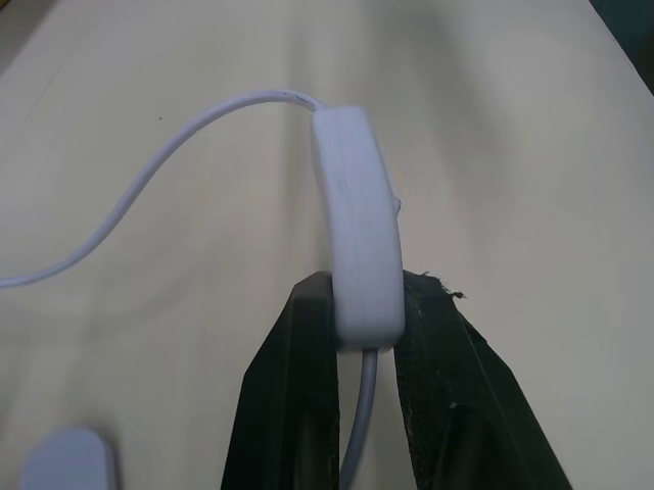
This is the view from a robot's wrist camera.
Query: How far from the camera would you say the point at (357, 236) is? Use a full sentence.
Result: The estimated depth of the point at (357, 236) from the camera is 7.6 centimetres.
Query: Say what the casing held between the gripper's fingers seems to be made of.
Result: It seems to be made of smooth white plastic.
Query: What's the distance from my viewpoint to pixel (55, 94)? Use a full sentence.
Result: The estimated depth of pixel (55, 94) from the camera is 27.7 centimetres.
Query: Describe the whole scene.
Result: A dark two-fingered gripper holds a slim white casing with a cord coming out of each end. Below it is a plain, pale surface, and part of another pale, rounded object shows near the edge of the view.
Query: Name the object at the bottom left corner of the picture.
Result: A pale, rounded object, only partly in view
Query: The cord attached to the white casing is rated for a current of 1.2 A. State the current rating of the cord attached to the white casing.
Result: The cord is rated for 1.2 A.
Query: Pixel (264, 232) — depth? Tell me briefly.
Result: Pixel (264, 232) appears at a camera distance of 18.3 centimetres.
